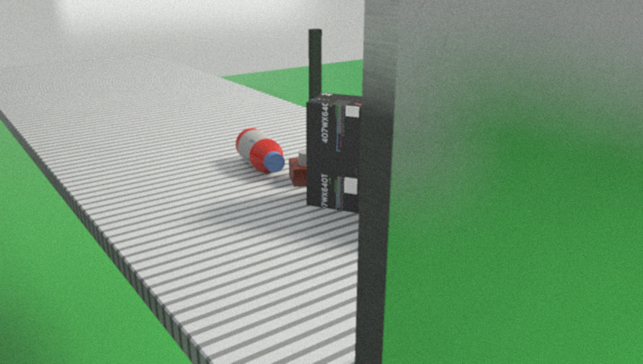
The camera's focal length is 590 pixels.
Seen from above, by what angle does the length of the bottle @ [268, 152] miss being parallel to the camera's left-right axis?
63 degrees.
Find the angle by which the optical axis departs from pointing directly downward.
69 degrees.
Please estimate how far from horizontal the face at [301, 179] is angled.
90 degrees.
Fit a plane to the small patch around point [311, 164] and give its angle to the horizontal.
90 degrees.
